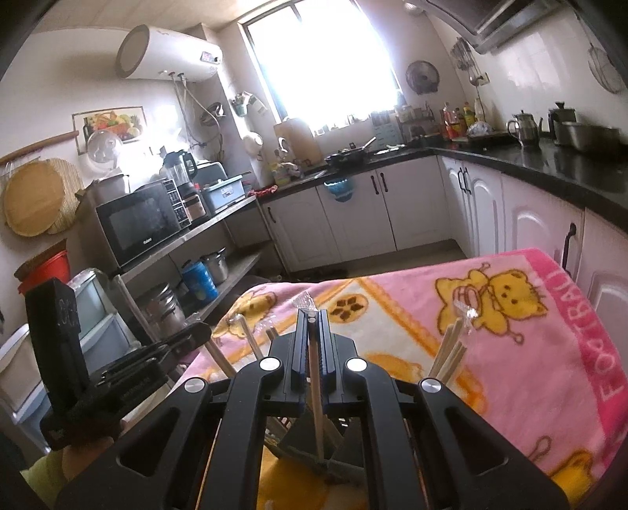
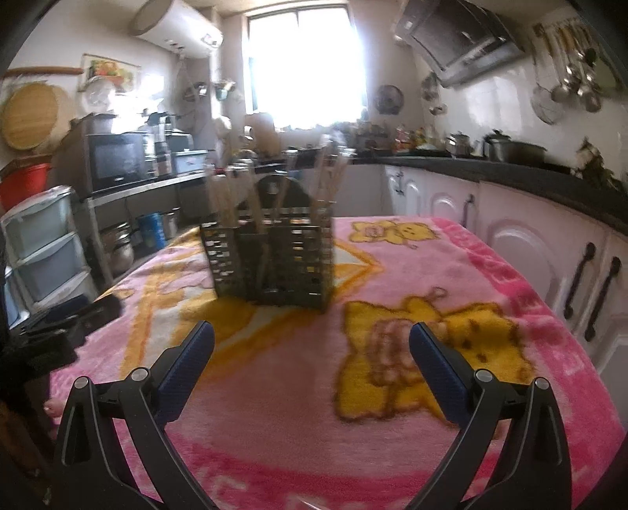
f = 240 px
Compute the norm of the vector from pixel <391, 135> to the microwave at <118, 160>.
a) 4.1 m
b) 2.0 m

b)

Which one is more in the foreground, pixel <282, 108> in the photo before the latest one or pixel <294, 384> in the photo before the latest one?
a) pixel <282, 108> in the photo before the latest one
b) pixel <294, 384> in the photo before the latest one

b)

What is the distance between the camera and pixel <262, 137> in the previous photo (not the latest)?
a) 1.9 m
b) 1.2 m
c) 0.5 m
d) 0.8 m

a)

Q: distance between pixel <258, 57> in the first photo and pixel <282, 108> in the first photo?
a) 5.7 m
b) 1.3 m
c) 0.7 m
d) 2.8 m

c)

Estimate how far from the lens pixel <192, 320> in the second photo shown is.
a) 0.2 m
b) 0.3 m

b)

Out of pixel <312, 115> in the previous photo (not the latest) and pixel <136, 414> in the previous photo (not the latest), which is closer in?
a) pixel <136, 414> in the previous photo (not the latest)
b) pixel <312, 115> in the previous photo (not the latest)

a)

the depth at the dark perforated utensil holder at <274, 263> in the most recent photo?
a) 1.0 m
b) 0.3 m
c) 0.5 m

b)

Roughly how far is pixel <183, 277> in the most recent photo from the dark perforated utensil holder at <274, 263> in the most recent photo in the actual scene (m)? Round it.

0.2 m

